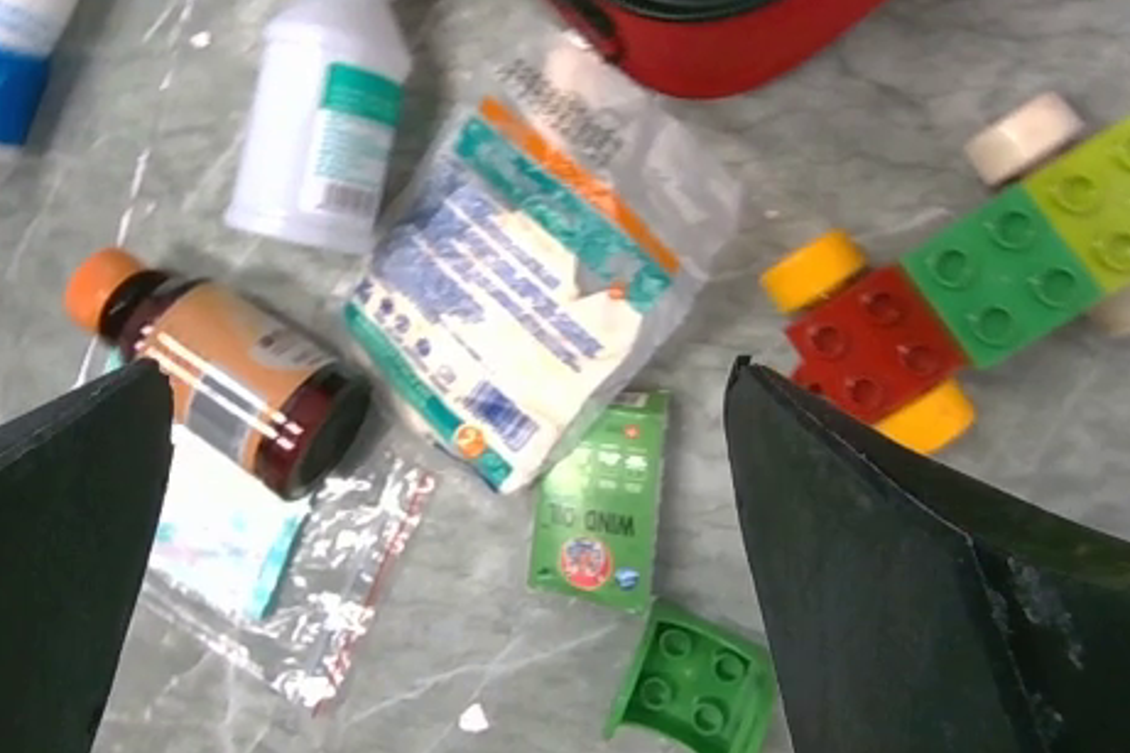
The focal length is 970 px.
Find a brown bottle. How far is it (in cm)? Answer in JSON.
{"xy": [263, 396], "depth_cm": 27.8}
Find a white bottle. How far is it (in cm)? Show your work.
Position in the image: (334, 60)
Edge pixels: (264, 64), (400, 93)
Size in the image = √((400 - 264)² + (93 - 64)²) = 139 px
True size ≈ 4.1 cm
Depth = focal length · true size / size in the image = 970 · 4.1 / 139 = 28.6 cm
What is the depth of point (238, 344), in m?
0.286
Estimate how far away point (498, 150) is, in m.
0.291
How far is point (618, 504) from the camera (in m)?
0.275
